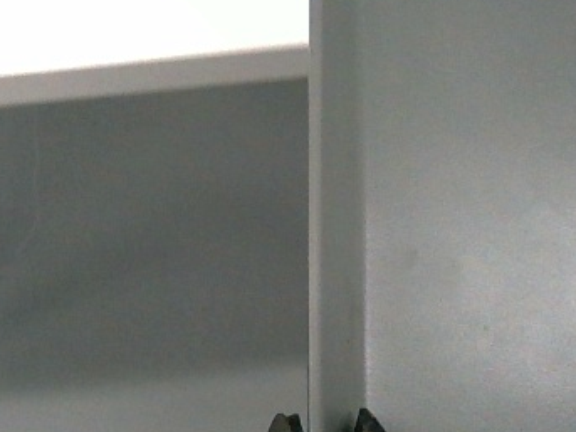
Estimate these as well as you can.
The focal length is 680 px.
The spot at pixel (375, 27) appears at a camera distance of 0.139 meters.
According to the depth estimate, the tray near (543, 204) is 0.113 meters from the camera.
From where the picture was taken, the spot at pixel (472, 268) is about 0.109 meters away.
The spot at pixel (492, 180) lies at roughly 0.118 meters from the camera.
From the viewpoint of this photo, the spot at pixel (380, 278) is 0.118 meters away.
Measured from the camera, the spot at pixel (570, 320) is 0.103 meters away.
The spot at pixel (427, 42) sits 0.133 meters from the camera.
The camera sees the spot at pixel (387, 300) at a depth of 0.116 meters.
